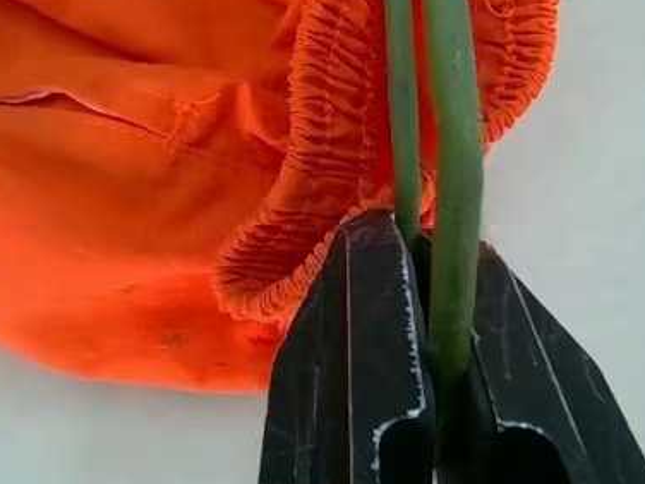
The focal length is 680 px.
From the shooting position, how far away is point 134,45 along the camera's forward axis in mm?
148

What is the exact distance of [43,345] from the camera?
0.146m

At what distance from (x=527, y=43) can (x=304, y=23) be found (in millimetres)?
34

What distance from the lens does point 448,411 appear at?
0.067 meters

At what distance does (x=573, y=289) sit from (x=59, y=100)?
0.130 metres

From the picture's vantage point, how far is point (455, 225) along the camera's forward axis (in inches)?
2.68

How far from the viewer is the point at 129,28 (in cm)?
14.9

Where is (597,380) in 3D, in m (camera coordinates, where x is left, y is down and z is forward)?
(-0.026, 0.013, 0.063)

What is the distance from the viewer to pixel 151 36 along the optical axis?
0.148m

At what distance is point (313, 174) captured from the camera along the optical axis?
0.101 m

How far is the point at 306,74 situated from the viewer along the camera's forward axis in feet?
0.321

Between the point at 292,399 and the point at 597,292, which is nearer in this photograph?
the point at 292,399

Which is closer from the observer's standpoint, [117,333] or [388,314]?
[388,314]

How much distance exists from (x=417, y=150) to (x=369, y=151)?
0.014 m

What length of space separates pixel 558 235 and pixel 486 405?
0.121 m

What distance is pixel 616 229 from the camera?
0.176 m

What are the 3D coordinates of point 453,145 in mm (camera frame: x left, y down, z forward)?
(-13, -10, 68)

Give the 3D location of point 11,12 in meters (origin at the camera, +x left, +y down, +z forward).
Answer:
(0.073, -0.054, 0.158)

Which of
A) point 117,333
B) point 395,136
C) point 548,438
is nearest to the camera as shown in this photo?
point 548,438

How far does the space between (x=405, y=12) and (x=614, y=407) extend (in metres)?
0.052

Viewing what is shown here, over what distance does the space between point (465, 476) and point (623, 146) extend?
146 millimetres

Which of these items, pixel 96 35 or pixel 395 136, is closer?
pixel 395 136

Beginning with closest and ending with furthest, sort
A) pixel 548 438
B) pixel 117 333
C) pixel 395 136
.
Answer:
1. pixel 548 438
2. pixel 395 136
3. pixel 117 333
